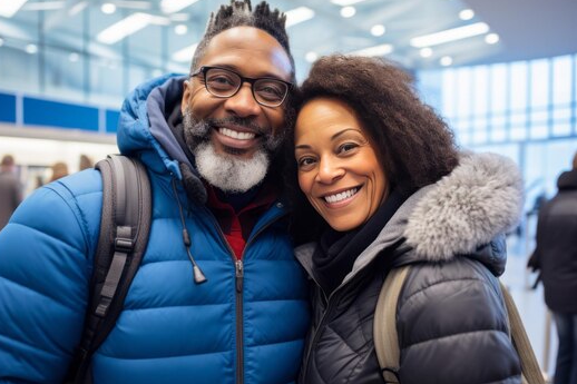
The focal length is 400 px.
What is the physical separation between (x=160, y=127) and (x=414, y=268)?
897 millimetres

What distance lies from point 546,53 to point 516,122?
604 cm

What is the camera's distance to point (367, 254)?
44.9 inches

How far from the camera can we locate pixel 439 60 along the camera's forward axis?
624 inches

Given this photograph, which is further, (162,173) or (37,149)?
(37,149)

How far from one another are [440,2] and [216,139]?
448 inches

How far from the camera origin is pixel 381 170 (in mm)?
1376

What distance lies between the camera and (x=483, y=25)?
11.6 m

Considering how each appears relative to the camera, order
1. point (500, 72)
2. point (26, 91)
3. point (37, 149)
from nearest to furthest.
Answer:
point (26, 91) < point (37, 149) < point (500, 72)

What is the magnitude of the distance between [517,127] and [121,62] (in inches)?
678

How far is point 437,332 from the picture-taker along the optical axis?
0.97m

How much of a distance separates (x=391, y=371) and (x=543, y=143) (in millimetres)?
17368

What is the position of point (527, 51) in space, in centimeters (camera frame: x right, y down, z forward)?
(769, -452, 1339)

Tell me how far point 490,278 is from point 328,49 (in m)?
14.8

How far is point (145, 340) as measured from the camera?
1.11 meters

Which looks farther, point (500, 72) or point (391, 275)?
point (500, 72)

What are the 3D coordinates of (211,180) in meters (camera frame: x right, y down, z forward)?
(-0.26, -0.04, 1.32)

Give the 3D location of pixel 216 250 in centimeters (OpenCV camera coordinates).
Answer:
(-23, 19, 125)

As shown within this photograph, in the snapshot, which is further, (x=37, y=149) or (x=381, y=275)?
(x=37, y=149)

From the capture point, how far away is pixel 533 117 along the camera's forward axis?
1844cm

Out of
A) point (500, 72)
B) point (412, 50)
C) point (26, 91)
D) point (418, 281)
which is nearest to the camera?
point (418, 281)

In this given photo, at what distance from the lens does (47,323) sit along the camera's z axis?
1062mm

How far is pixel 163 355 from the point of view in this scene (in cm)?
113
